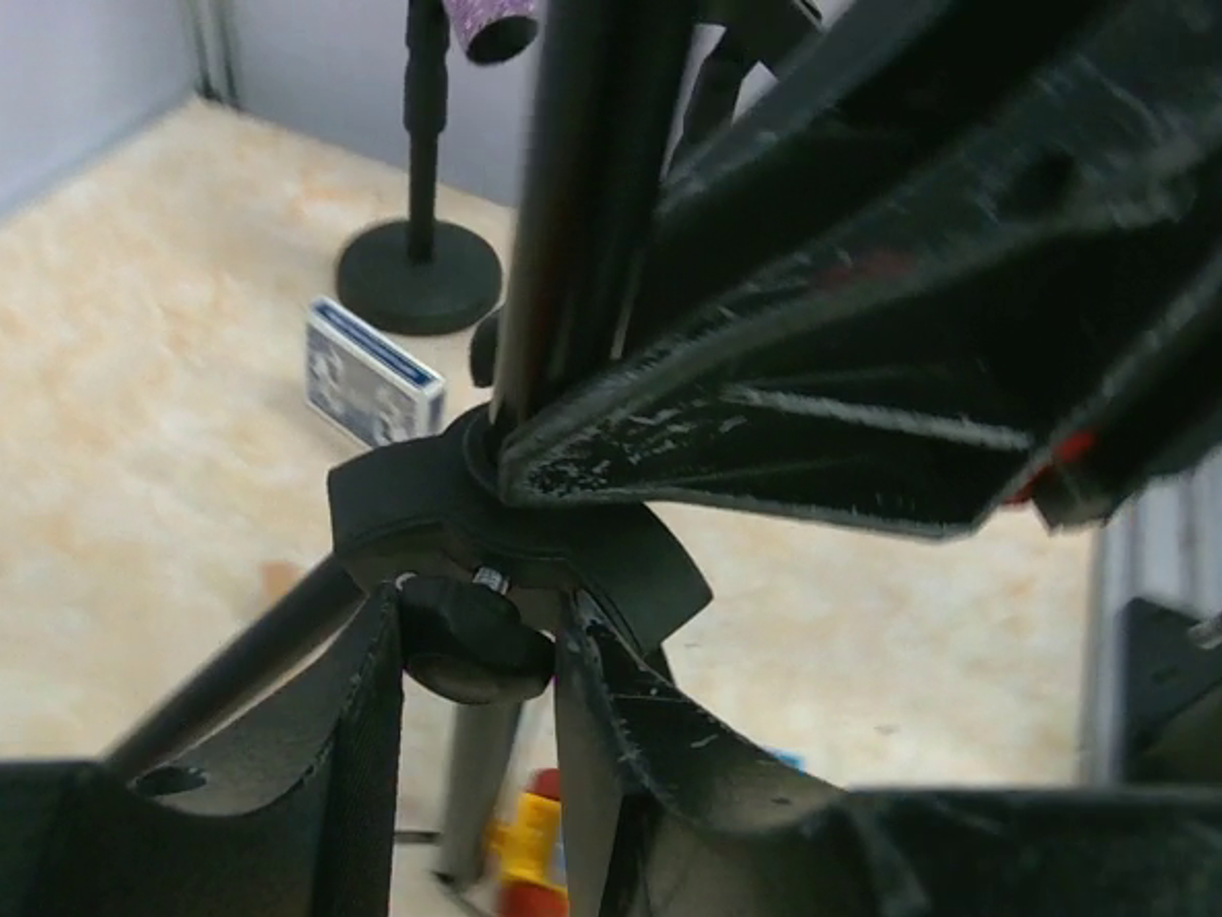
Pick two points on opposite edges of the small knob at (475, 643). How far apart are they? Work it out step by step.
Real span ≈ 2.0 cm
Opposite edges: (475, 585), (475, 705)
Apparent span = 705 − 585 = 120 px
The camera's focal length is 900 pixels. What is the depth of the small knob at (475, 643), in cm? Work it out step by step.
Distance = focal length × real span / apparent span = 900 × 2.0 / 120 = 15.0 cm
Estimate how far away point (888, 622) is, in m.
0.447
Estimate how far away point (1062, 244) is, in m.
0.117
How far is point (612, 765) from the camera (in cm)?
7.9
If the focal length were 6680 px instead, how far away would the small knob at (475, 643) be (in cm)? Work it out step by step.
Distance = focal length × real span / apparent span = 6680 × 2.0 / 120 = 111.3 cm
